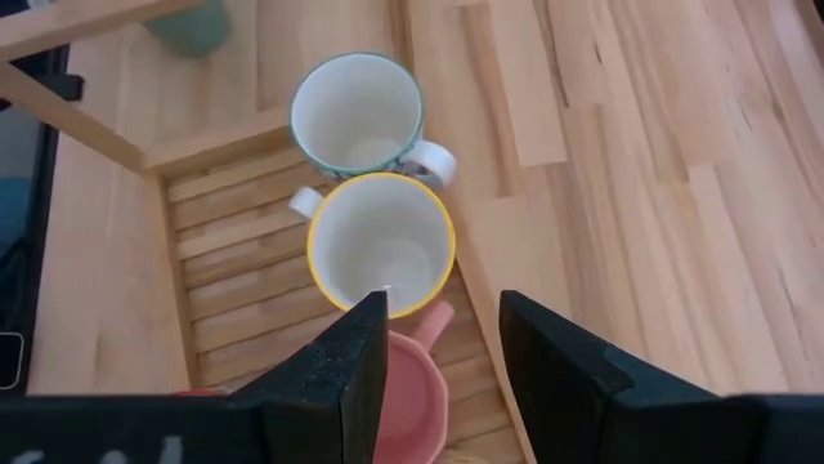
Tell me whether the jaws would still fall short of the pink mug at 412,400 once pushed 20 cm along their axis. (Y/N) N
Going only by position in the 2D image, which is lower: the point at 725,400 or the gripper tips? the point at 725,400
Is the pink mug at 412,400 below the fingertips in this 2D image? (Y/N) Y
